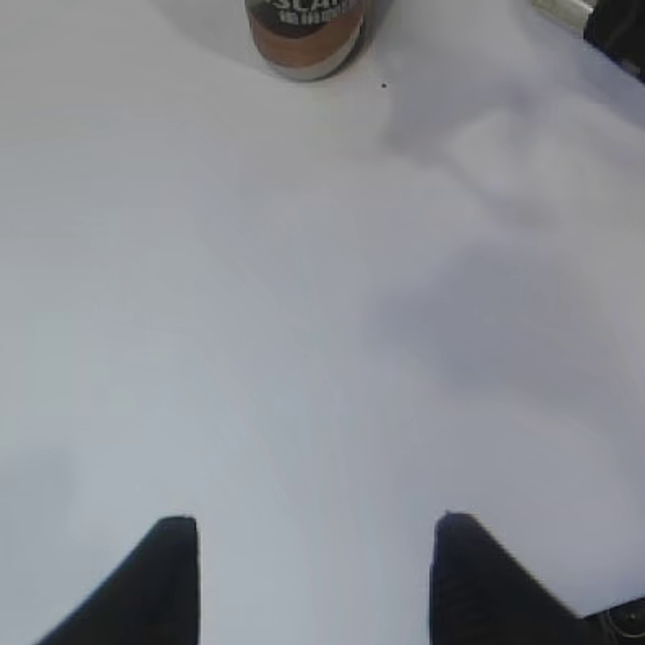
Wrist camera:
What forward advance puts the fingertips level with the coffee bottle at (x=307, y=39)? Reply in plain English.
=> Only counting the approach direction, the coffee bottle at (x=307, y=39) is forward of the fingertip plane by 0.274 metres.
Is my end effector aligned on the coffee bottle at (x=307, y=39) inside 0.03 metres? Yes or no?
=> No.
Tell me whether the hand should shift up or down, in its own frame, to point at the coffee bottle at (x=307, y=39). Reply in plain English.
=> In the tool frame, the vertical direction toward the coffee bottle at (x=307, y=39) is up.
